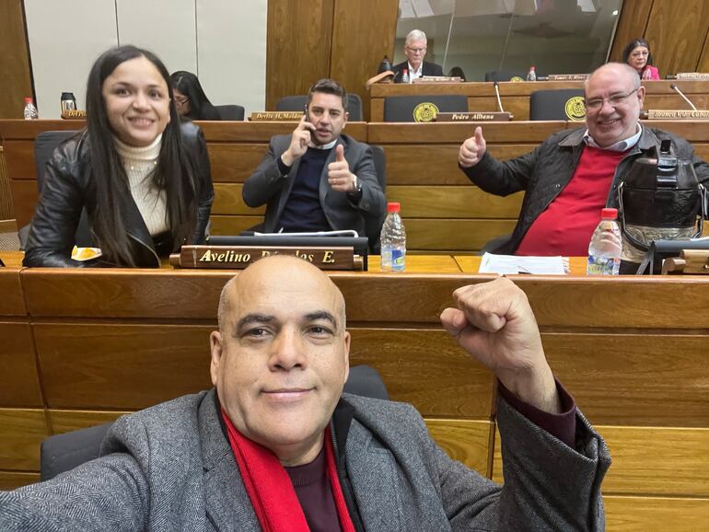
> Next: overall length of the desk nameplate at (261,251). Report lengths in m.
0.41 m.
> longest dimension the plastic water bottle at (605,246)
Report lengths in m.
0.15 m.
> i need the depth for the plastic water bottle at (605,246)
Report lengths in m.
1.48 m.
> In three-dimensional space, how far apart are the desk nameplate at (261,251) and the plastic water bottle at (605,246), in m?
0.79 m.
